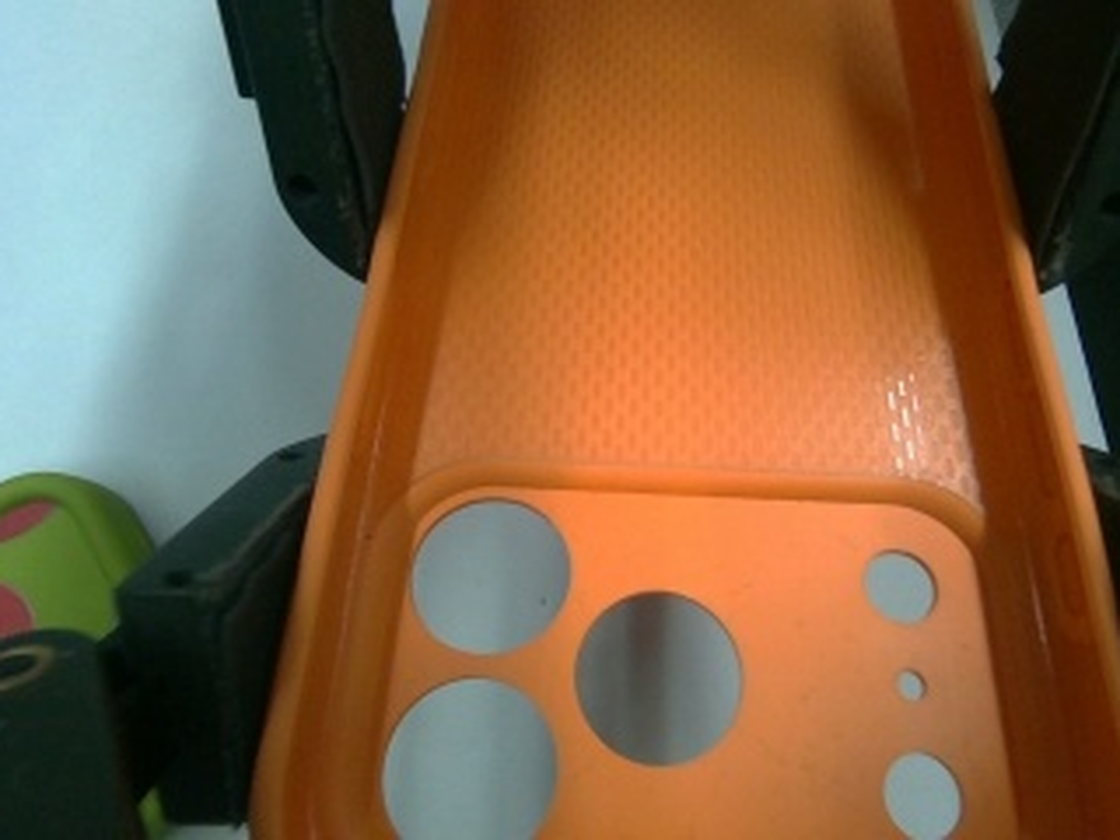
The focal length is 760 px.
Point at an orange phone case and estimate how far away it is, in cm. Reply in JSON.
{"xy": [701, 351], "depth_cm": 8.6}
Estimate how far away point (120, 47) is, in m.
0.207
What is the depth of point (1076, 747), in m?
0.067
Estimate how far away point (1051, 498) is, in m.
0.072
